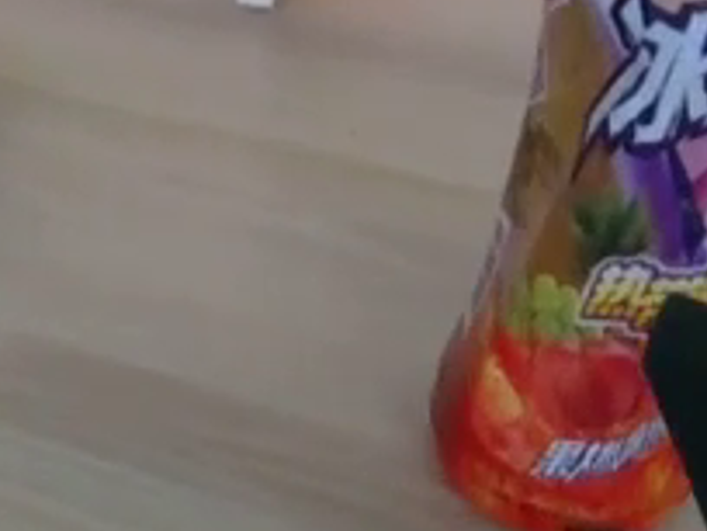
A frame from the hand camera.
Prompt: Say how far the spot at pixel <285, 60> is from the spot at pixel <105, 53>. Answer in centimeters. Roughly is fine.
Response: 7 cm

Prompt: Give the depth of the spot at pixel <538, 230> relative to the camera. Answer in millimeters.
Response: 236 mm

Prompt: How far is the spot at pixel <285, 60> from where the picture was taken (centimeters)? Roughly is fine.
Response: 47 cm

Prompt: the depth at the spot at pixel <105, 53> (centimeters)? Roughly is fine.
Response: 47 cm

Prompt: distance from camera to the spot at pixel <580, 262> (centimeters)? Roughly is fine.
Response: 23 cm

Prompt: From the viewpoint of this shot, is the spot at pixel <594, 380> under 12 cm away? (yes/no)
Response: no

